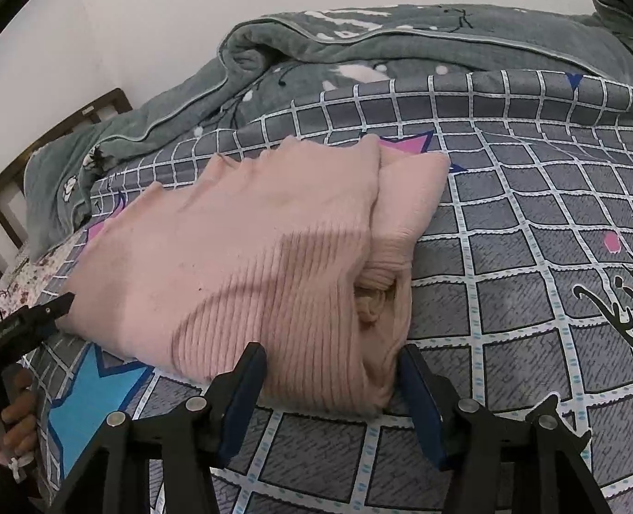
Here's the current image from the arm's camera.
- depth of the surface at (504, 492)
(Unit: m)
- Somewhere near 0.056 m.
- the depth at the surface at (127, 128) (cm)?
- Approximately 48.5 cm.
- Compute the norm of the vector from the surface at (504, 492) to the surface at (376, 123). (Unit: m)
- It's about 0.347 m.
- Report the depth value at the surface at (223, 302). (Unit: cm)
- The surface at (223, 302) sits about 12.6 cm away.
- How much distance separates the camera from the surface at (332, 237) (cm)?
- Estimated at 13.5 cm.
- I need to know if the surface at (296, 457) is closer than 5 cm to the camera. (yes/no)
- No
